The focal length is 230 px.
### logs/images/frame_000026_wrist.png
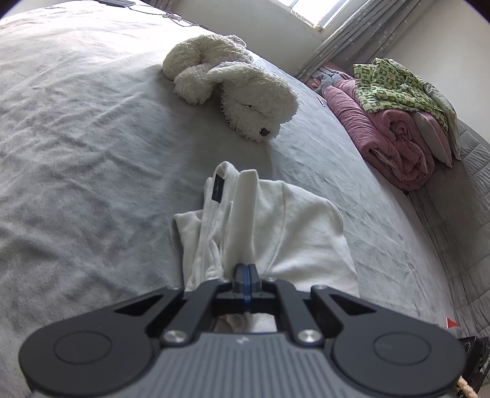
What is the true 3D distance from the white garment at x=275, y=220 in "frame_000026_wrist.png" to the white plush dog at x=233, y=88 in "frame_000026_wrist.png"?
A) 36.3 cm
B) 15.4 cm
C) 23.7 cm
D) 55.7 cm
C) 23.7 cm
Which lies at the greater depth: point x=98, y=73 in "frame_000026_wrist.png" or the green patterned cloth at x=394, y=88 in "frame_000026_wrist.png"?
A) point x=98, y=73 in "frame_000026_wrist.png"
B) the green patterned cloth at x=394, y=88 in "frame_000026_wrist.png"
B) the green patterned cloth at x=394, y=88 in "frame_000026_wrist.png"
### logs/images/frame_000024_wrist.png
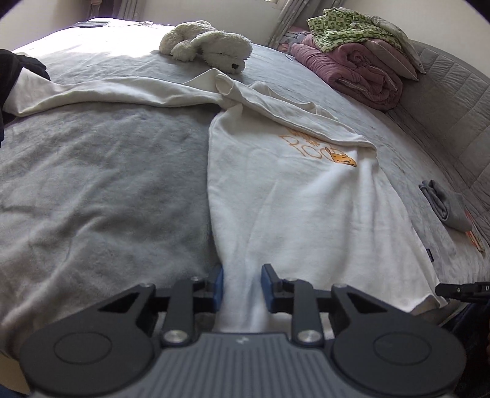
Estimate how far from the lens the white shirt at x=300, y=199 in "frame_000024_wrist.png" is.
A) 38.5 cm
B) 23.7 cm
B) 23.7 cm
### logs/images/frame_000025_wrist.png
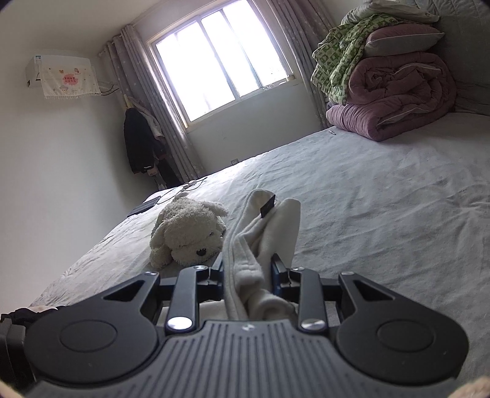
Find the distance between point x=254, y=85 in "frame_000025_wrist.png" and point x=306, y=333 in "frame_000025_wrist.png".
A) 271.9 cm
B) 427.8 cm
A) 271.9 cm
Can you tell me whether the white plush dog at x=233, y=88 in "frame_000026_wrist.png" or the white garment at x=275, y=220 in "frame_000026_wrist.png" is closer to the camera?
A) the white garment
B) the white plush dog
A) the white garment
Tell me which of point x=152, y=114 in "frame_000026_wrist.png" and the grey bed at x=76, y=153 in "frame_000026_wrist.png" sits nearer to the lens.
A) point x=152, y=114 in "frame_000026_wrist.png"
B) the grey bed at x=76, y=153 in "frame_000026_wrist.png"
B) the grey bed at x=76, y=153 in "frame_000026_wrist.png"
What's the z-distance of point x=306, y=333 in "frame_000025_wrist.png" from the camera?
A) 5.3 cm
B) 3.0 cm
A) 5.3 cm
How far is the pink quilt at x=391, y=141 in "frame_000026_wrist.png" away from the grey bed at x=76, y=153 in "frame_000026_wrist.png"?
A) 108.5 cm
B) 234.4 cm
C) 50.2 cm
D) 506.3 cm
A) 108.5 cm
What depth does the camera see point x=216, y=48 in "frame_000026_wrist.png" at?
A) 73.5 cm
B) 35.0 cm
B) 35.0 cm
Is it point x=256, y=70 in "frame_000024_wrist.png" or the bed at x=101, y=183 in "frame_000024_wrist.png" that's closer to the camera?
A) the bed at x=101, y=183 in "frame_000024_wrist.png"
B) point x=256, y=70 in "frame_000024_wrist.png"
A) the bed at x=101, y=183 in "frame_000024_wrist.png"
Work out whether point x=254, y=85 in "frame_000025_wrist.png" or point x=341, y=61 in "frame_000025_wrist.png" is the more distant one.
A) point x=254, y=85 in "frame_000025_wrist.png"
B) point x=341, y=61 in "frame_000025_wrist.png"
A) point x=254, y=85 in "frame_000025_wrist.png"
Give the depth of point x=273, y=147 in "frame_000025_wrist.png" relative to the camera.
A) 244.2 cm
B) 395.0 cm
A) 244.2 cm
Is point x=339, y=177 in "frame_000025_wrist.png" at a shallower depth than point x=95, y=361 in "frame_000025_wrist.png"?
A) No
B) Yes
A) No
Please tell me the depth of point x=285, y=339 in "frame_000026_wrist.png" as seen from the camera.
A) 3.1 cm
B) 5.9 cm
B) 5.9 cm
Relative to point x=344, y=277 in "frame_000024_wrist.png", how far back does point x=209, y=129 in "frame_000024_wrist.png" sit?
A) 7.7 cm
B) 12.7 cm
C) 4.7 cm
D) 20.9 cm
A) 7.7 cm
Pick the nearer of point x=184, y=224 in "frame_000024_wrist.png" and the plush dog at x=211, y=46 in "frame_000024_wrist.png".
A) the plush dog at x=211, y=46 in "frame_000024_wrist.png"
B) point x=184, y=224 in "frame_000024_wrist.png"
B) point x=184, y=224 in "frame_000024_wrist.png"
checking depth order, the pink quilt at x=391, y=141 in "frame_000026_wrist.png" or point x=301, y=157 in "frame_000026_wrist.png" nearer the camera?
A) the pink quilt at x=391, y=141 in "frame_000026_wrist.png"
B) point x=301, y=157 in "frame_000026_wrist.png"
B) point x=301, y=157 in "frame_000026_wrist.png"
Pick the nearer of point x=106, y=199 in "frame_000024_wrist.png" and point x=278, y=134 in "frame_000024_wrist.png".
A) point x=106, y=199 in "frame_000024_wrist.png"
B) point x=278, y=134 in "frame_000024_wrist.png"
A) point x=106, y=199 in "frame_000024_wrist.png"
